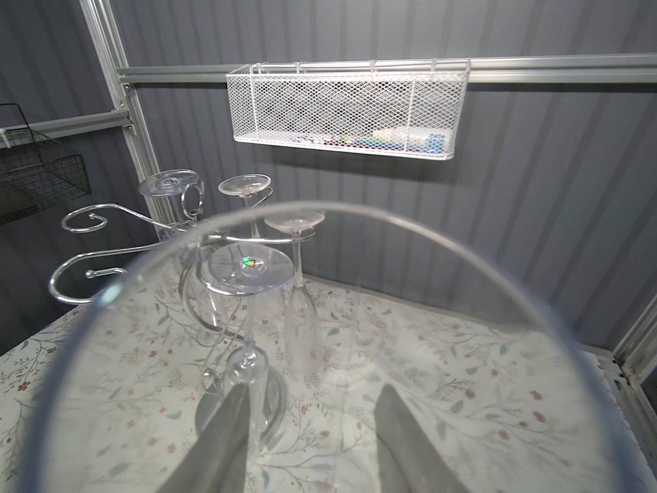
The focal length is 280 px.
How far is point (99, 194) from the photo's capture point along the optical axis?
70.5cm

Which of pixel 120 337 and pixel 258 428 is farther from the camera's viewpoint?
pixel 258 428

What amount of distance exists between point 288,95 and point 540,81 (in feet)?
1.246

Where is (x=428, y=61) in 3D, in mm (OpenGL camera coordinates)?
(160, 280, -448)

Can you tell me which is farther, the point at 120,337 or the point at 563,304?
the point at 563,304

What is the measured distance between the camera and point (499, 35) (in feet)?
1.369

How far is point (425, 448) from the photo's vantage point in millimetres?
68

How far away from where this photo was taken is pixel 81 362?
118 mm

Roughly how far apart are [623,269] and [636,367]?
0.621 ft

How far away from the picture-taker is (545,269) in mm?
559

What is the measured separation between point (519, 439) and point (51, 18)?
0.969m

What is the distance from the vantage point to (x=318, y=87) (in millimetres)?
449

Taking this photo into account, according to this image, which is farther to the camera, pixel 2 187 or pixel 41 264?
pixel 41 264

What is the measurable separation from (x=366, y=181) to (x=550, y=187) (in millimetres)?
321

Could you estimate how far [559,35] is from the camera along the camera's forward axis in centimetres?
39.8

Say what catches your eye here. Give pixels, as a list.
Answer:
- upright wine glass (318, 207)

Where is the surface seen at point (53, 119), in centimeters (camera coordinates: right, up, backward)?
(-62.7, 27.2, -58.9)

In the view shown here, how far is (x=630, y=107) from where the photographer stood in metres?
0.410
